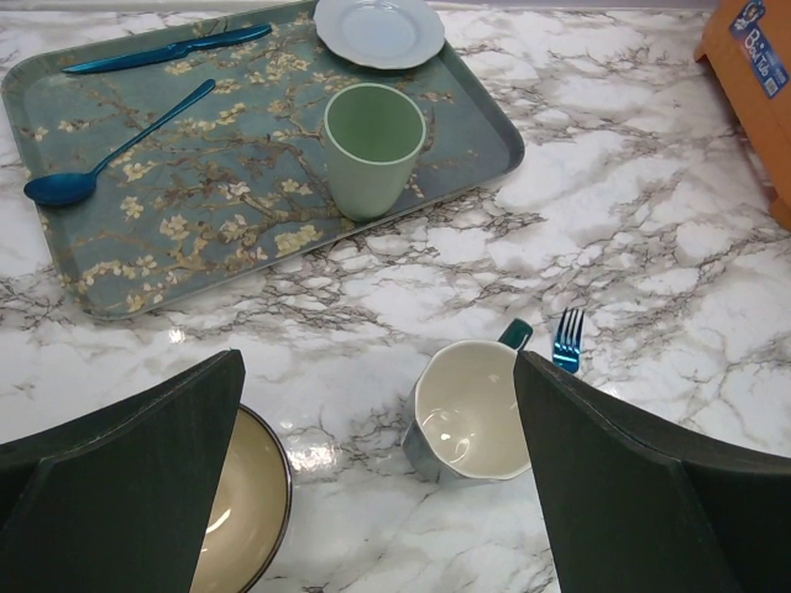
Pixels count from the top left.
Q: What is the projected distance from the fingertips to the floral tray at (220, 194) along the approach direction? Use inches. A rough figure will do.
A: Around 11 in.
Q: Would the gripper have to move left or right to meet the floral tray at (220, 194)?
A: Left.
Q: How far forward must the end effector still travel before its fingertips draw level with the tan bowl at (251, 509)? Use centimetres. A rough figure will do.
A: Around 2 cm.
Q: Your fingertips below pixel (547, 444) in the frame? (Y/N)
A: N.
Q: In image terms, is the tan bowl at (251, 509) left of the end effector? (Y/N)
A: Y.
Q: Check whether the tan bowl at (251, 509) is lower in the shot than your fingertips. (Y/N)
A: Y.
